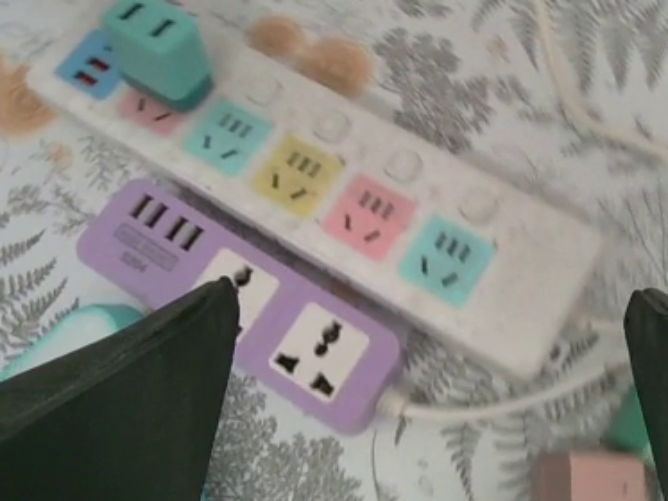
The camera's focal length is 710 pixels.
Query: A bar sliding in from the left side of the image would reach which one last, the purple power strip located at <321, 353> or the teal plug located at <154, 36>?
Result: The purple power strip
Query: Would choosing the teal plug located at <154, 36> be an error if the request was for whichever of the teal plug located at <154, 36> and the purple power strip located at <321, 353> is further left in the image?
Result: No
Query: Rotate this image 180 degrees: would the teal charger located at <90, 322> then appear lower than the teal plug located at <154, 36>?
Result: No
Query: Trimming the image upward from its lower edge, which of the teal plug located at <154, 36> or the teal charger located at <90, 322> is the first to be trimmed off?
Result: The teal charger
